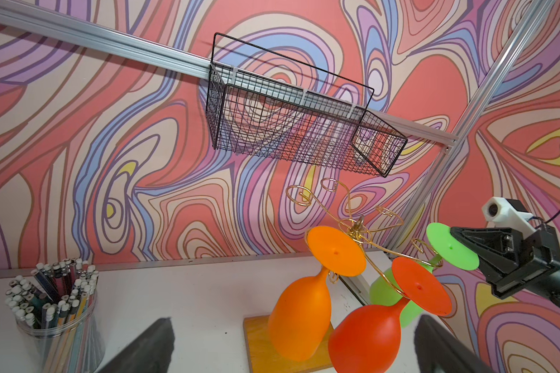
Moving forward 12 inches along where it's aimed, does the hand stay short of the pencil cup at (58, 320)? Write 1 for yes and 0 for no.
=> 0
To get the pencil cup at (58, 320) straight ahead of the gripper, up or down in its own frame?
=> down
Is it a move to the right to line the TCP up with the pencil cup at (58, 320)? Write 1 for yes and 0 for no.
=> 0
